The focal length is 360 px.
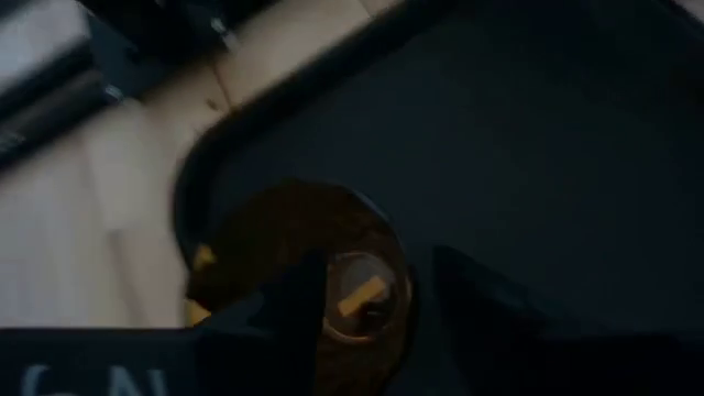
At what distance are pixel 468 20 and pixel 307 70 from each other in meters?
0.126

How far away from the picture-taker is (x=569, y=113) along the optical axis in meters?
0.233

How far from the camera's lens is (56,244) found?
0.299 metres

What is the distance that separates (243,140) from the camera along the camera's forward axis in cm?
27.3

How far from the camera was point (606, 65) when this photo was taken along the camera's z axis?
9.28 inches

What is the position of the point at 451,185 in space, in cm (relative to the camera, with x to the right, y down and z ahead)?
(6.4, -1.1, 23.7)

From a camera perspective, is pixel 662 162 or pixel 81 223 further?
pixel 81 223

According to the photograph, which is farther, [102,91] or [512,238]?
[102,91]

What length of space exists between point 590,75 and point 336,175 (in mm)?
184

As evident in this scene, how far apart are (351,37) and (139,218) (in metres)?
0.222

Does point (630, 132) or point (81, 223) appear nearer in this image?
point (630, 132)

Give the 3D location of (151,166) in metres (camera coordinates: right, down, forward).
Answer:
(-0.172, -0.029, 0.299)

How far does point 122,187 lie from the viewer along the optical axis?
300 millimetres

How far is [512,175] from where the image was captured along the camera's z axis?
0.756ft

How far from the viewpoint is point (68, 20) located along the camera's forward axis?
0.370 m

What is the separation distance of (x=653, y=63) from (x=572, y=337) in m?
0.261

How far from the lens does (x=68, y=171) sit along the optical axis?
0.317 meters

